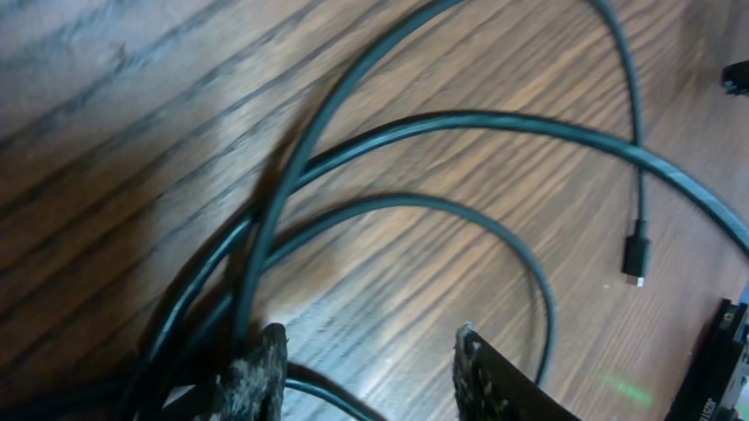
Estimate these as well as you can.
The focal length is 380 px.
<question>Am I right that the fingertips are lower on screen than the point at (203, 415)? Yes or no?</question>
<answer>no</answer>
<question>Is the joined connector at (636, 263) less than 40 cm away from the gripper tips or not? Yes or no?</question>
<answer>yes</answer>
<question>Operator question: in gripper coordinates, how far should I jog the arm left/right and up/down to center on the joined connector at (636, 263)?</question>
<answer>right by 15.7 cm, then down by 5.5 cm</answer>
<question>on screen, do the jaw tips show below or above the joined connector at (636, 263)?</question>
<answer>below</answer>
